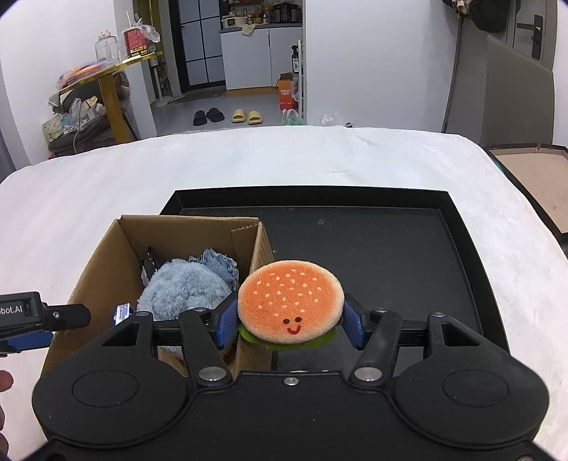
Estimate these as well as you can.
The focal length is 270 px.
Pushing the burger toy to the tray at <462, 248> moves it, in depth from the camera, farther
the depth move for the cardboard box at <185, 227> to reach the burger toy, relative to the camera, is closer
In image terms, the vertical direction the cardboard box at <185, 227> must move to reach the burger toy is down.
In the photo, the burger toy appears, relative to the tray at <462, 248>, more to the left.
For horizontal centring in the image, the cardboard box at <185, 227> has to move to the right.
